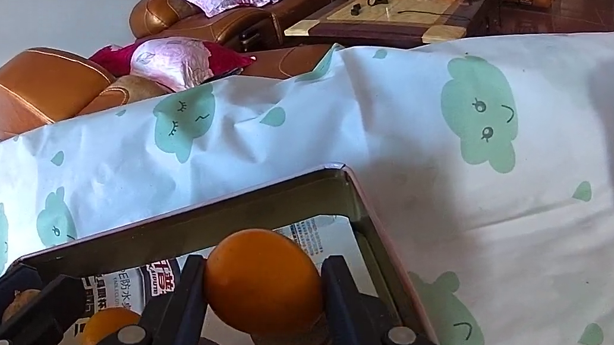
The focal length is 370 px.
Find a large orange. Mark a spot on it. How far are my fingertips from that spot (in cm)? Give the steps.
Where the fingertips would meet: at (263, 272), depth ≈ 12.9 cm
Large orange: at (261, 283), depth ≈ 10.1 cm
Ahead = object depth - fingertip depth = 10.1 - 12.9 = -2.8 cm
Right of the fingertips ≈ -0.1 cm
Down from the fingertips ≈ -0.5 cm
Distance = √(ahead² + right² + down²) = √((-2.8)² + (-0.1)² + (-0.5)²) = 2.8 cm
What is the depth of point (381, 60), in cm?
19.3
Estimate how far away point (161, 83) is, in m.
1.210
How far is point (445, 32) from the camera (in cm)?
111.3
